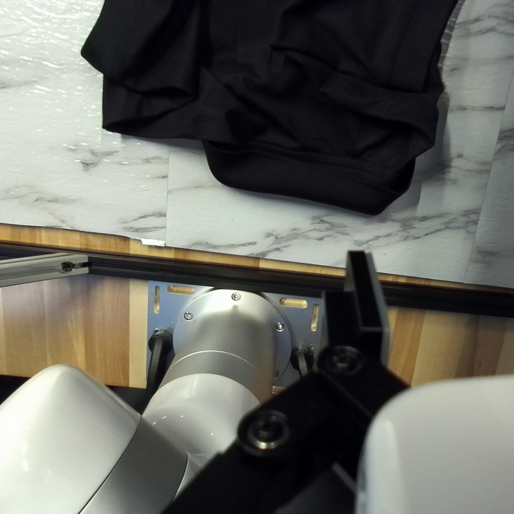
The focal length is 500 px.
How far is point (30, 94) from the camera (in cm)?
46.6
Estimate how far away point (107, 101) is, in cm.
44.7
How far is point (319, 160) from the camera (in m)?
0.46
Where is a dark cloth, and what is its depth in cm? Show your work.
Pixel: (292, 80)
Endpoints: (103, 106), (436, 106)
Span in the image = 436 - 103 = 333 px
True span ~ 29.3 cm
Depth = focal length * true span / span in the image = 500 * 29.3 / 333 = 44.0 cm
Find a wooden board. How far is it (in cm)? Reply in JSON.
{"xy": [70, 320], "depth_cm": 54.4}
